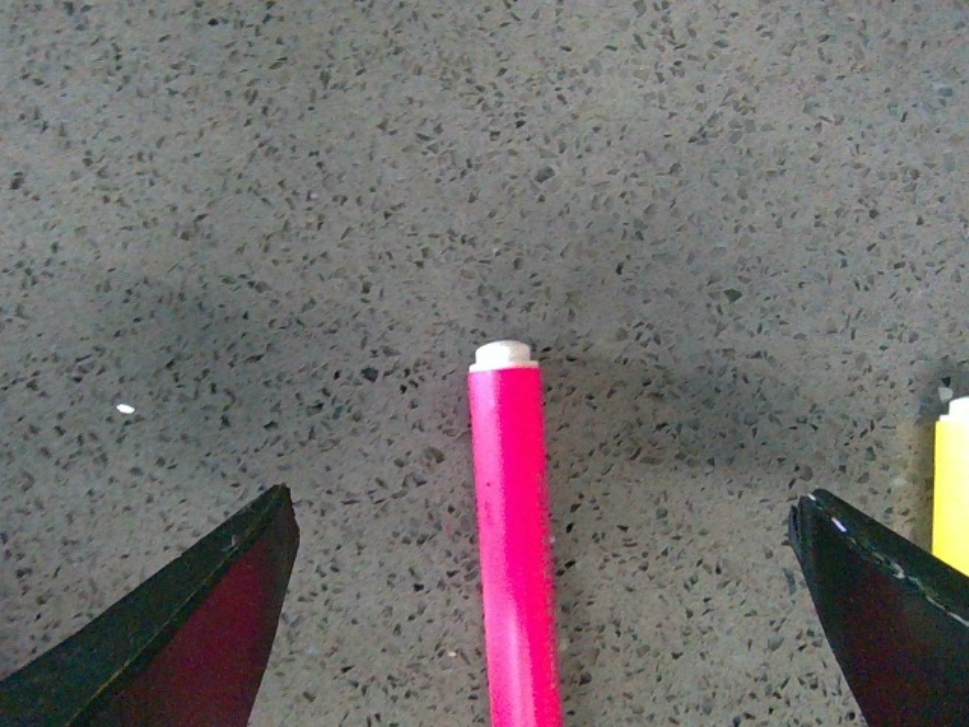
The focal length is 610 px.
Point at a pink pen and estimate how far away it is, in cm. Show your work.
Pixel: (506, 377)
Edge pixels: (478, 537), (551, 532)
Size in pixels = sqrt((551 - 478)^2 + (537 - 532)^2) = 73 px
True size: about 1.5 cm
Depth = focal length * true size / size in pixels = 610 * 1.5 / 73 = 12.5 cm
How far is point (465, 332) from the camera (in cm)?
13.6
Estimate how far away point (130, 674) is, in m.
0.061
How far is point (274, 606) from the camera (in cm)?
9.1
